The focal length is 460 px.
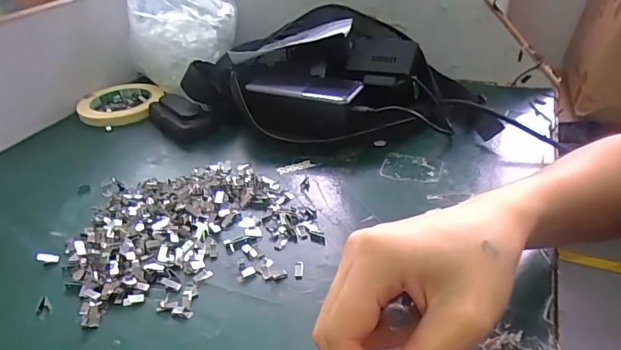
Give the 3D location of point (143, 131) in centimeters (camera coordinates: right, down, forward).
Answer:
(-20.3, -5.3, 56.2)

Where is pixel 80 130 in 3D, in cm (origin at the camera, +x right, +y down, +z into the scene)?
(-28.6, -5.5, 57.4)

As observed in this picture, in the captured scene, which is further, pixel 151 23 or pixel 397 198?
pixel 151 23

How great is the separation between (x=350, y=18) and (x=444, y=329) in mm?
442

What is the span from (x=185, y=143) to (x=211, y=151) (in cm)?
4.0

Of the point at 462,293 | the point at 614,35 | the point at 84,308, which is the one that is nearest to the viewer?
the point at 462,293

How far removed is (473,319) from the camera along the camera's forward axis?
195 mm

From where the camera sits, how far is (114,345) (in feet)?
0.974

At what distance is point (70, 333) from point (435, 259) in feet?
0.819

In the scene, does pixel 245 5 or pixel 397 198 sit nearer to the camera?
pixel 397 198

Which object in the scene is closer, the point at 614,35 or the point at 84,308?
the point at 84,308

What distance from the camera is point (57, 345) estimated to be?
300 millimetres

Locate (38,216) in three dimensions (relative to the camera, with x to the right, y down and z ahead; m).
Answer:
(-0.251, 0.038, 0.427)

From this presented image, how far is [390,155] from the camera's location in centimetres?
46.6

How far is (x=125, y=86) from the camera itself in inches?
25.69

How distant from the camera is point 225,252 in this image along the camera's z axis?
0.365 metres

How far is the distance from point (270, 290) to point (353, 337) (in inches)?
5.58

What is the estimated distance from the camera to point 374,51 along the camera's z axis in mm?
513

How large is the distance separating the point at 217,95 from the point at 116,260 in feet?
0.836

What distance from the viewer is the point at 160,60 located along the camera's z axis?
58.5 cm

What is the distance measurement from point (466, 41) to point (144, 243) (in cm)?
45.1

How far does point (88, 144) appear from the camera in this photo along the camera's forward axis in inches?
21.27

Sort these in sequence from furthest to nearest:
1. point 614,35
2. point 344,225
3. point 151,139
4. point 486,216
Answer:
point 614,35 > point 151,139 > point 344,225 > point 486,216
